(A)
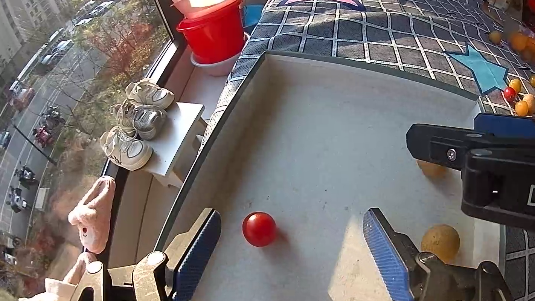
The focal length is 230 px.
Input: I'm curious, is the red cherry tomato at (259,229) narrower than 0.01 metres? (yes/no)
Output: No.
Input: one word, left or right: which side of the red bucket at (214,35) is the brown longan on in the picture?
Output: Right.
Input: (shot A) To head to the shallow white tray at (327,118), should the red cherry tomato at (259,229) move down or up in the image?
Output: Up.
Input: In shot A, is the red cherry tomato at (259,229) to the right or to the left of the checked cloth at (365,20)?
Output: Left.
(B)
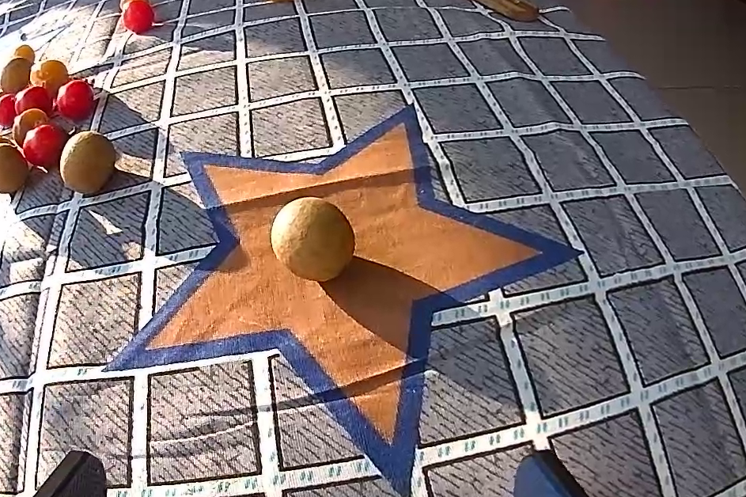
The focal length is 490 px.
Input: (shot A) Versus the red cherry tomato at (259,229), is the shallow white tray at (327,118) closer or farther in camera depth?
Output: Farther.
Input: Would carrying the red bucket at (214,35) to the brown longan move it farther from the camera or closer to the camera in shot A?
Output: Closer.
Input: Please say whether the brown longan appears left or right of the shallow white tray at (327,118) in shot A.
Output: Right.
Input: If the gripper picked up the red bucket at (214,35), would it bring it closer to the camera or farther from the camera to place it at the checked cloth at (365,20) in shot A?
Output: Closer.
